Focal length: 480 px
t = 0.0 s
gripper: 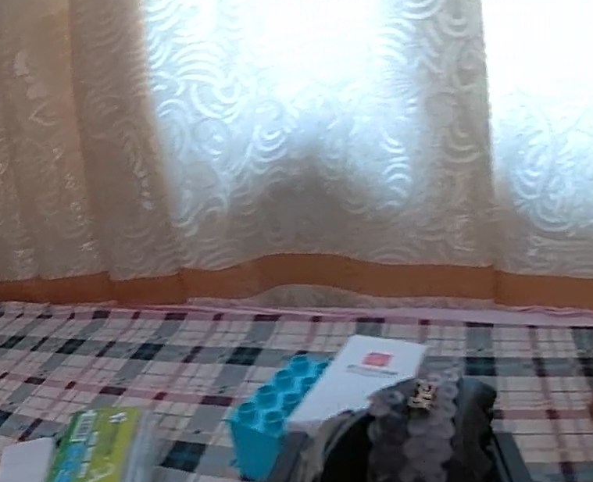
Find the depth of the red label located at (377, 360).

It's about 217 millimeters away.

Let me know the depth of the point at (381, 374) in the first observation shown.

I'd estimate 205 millimeters.

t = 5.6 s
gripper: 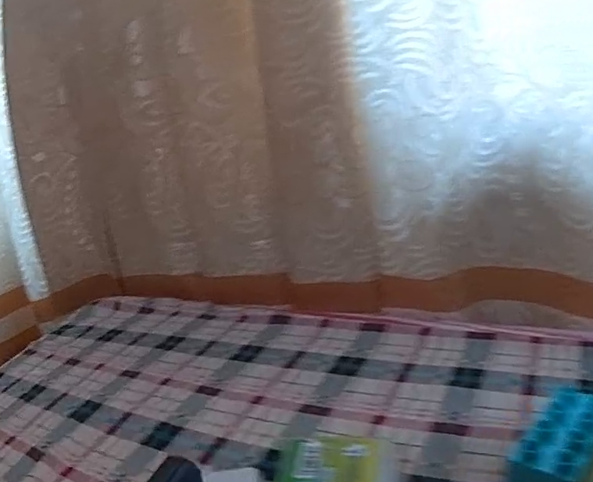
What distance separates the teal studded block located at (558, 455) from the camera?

Looks like 157 millimeters.

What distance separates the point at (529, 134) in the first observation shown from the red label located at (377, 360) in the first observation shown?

Around 221 millimeters, point to point.

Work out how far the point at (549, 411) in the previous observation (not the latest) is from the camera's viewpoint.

Looks like 242 millimeters.

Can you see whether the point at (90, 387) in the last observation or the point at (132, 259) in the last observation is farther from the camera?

The point at (132, 259) in the last observation is the more distant one.

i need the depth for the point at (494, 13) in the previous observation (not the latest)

Roughly 302 millimeters from the viewpoint.

